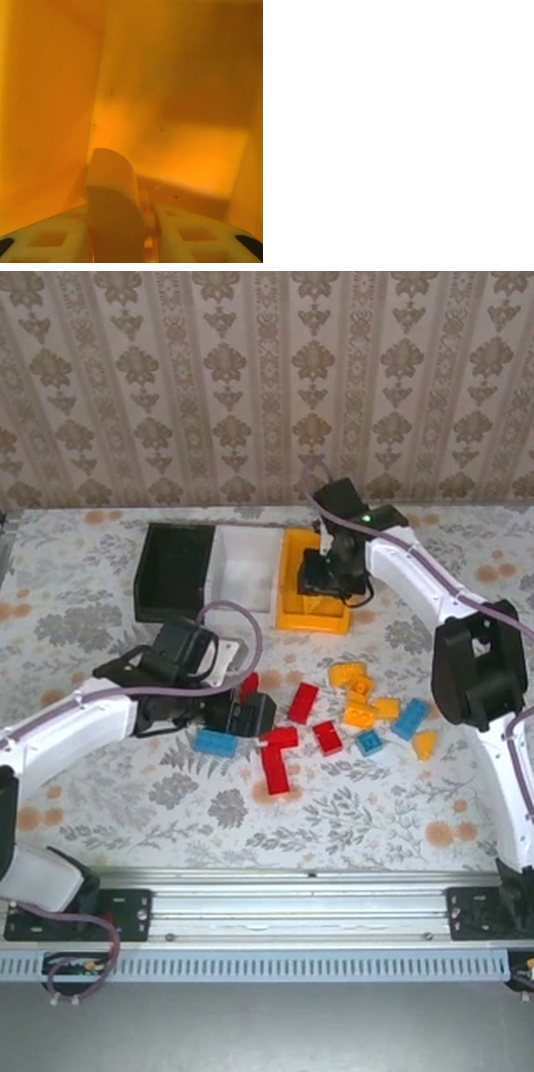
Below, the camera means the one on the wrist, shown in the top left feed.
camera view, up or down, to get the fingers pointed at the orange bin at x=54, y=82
Go up to aim at the orange bin at x=54, y=82.
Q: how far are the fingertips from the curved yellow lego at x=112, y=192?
The gap is 29mm.
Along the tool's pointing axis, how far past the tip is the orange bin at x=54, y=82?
Around 36mm forward.
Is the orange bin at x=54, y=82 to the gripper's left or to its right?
It's left for the orange bin at x=54, y=82.
